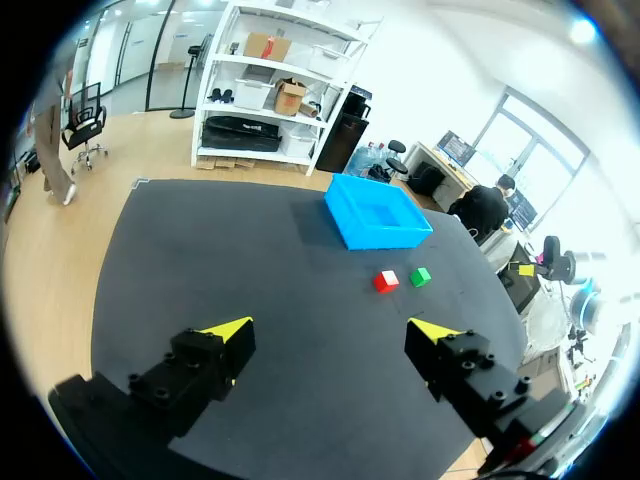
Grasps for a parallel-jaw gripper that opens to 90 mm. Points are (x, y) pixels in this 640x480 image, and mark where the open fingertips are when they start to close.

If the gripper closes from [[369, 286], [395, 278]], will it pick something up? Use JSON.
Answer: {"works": true}

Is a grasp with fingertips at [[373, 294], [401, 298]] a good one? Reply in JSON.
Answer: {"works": false, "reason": "slips"}

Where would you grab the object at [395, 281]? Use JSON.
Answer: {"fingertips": [[376, 267], [390, 301]]}

